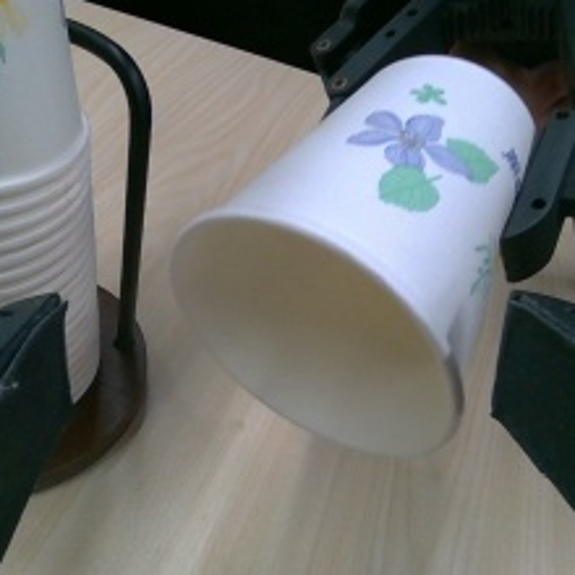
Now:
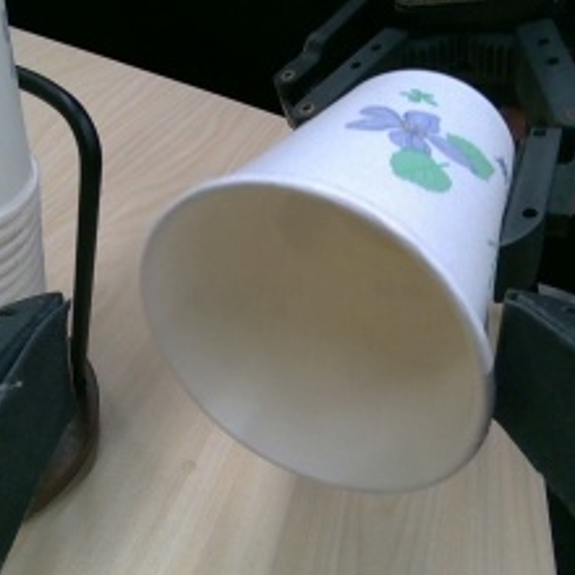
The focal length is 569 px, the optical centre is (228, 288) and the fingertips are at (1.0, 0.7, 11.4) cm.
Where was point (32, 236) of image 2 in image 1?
[83, 192]
